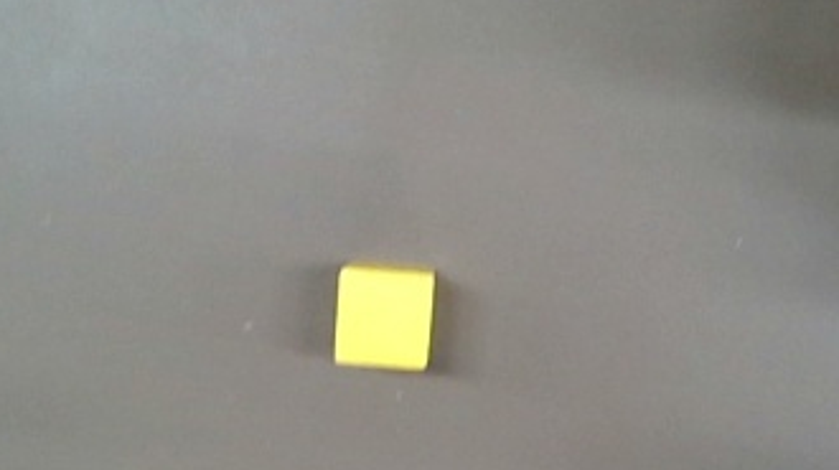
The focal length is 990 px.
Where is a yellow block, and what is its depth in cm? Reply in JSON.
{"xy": [385, 301], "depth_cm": 51.8}
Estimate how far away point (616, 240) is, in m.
0.555
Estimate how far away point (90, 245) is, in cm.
56.5
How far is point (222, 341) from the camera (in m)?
0.570
